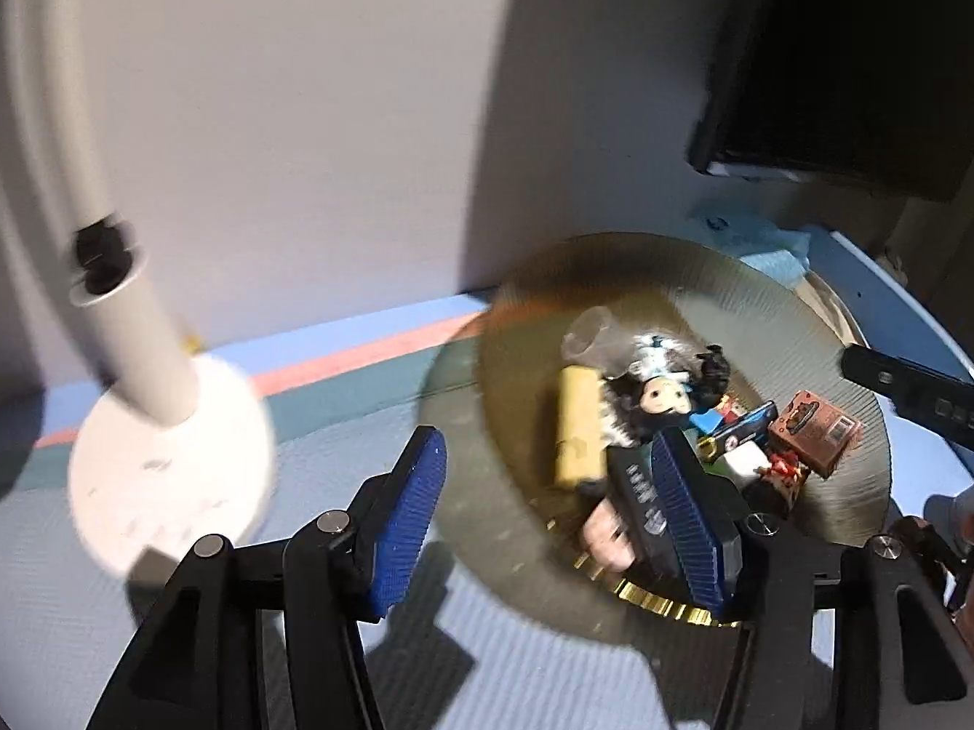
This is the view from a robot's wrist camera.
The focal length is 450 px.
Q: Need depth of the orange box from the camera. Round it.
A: Around 0.25 m.
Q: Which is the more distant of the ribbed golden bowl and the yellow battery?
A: The ribbed golden bowl.
